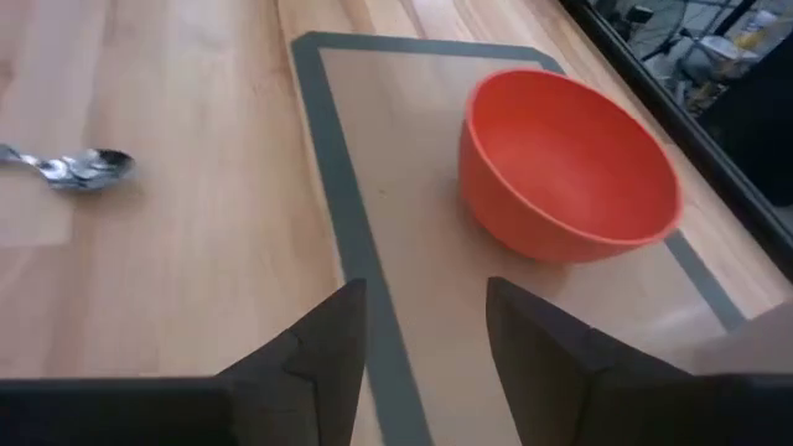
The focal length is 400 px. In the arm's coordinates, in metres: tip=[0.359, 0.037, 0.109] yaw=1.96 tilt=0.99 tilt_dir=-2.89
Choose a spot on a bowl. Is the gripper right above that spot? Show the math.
Bowl: at (570, 161)
Spot straight below the gripper: (362, 398)
Offset right in the image ≈ 0.154 m
Offset up in the image ≈ 0.179 m
Image right, in the arm's axes = (cos(yaw), sin(yaw)) = (cos(1.96), sin(1.96)) = (-0.379, 0.925)
Image up, in the arm's axes = (-sin(yaw), cos(yaw)) = (-0.925, -0.379)
Move = offset right × image right + offset up × image up = 0.154 × (-0.379, 0.925) + 0.179 × (-0.925, -0.379) = (-0.224, 0.075) m
Target = tip + move = (0.359, 0.037) + (-0.224, 0.075) = (0.135, 0.112) m
Length of the move = √((-0.224)² + 0.075²) = 0.236 m
Lined up (within 0.02 m)? 0.236 ≥ 0.02, so no
